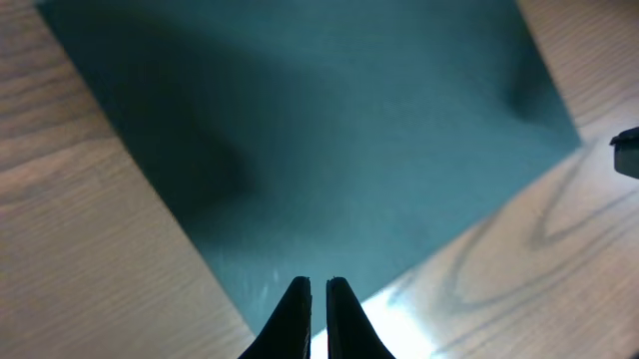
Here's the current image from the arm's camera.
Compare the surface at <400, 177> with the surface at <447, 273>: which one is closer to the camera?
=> the surface at <400, 177>
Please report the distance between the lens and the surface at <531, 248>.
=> 10.7in
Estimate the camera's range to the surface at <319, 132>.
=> 5.5in
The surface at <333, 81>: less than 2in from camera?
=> no
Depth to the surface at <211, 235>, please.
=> 5.1in
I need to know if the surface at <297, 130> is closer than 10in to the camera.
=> yes
